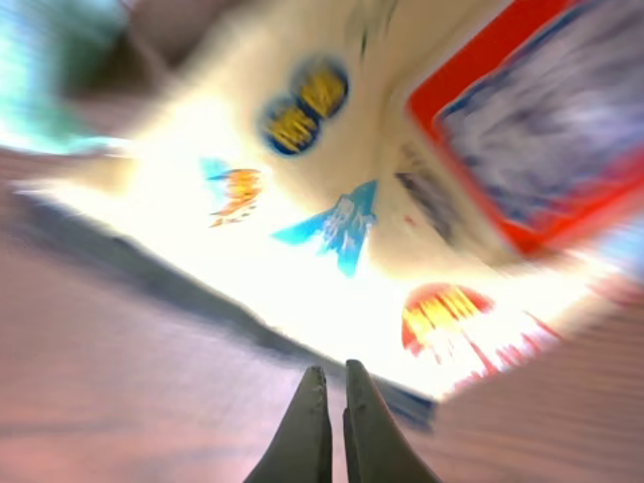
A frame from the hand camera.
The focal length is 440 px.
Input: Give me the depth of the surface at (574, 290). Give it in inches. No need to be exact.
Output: 6 in
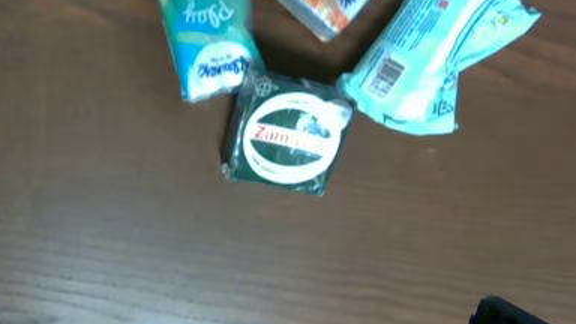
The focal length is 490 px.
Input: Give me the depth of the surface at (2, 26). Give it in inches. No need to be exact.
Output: 11 in
